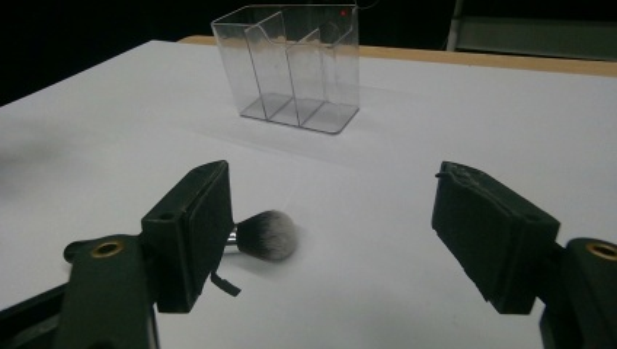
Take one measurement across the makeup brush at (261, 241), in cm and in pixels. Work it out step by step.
Physical size: about 3.0 cm
Edge pixels: (258, 258), (268, 211)
Size in pixels = sqrt((268 - 258)^2 + (258 - 211)^2) = 48 px
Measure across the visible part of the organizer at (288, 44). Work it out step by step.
Physical size: about 13.1 cm
Edge pixels: (226, 69), (357, 69)
Size in pixels = 357 - 226 = 131 px
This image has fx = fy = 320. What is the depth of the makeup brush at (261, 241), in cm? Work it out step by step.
Depth = focal length * physical size / size in pixels = 320 * 3.0 / 48 = 20.0 cm
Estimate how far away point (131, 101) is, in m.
0.430
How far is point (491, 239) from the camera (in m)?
0.075
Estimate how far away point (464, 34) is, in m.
1.459
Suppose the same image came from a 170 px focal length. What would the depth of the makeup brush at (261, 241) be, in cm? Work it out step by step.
Depth = focal length * physical size / size in pixels = 170 * 3.0 / 48 = 10.6 cm
